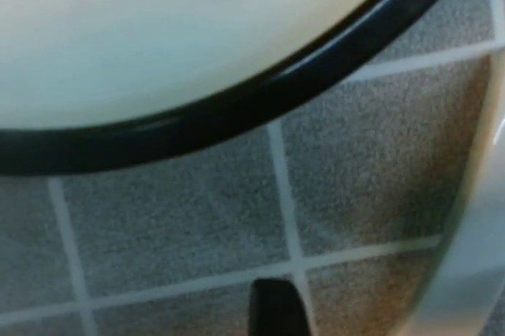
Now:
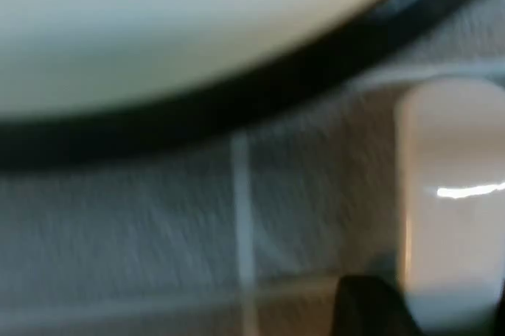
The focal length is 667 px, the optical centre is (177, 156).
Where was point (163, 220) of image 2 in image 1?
[220, 206]
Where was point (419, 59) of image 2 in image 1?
[415, 50]
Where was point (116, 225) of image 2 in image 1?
[182, 214]
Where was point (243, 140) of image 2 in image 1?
[278, 130]
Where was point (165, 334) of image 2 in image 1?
[232, 305]
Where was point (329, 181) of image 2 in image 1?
[355, 160]
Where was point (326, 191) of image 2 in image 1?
[353, 168]
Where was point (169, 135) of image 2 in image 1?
[215, 122]
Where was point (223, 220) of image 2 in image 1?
[269, 202]
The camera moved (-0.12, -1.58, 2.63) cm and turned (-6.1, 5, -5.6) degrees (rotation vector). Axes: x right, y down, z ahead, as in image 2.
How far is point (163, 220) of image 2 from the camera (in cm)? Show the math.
Match in image 1: (220, 206)
Lens distortion: small
Corrected for the turn = (220, 206) rotated by (6.1, -5, 5.6) degrees = (160, 136)
Shift in y = 136 - 220 = -84 px
Pixels from centre = 136 - 156 = -20 px
Depth = (focal length * move down - pixels from centre * move ahead) / shift = (667 * (-1.58) - (-20) * 2.63) / (-84) = (-1053.86 - (-52.6)) / (-84) = -1001.26 / (-84) = 11.9 cm
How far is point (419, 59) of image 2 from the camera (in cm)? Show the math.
Match in image 1: (415, 50)
Lens distortion: small
Corrected for the turn = (415, 50) rotated by (6.1, -5, 5.6) degrees = (368, 1)
Shift in y = 1 - 59 = -58 px
Pixels from centre = 1 - 156 = -155 px
Depth = (focal length * move down - pixels from centre * move ahead) / shift = (667 * (-1.58) - (-155) * 2.63) / (-58) = (-1053.86 - (-407.65)) / (-58) = -646.21 / (-58) = 11.1 cm
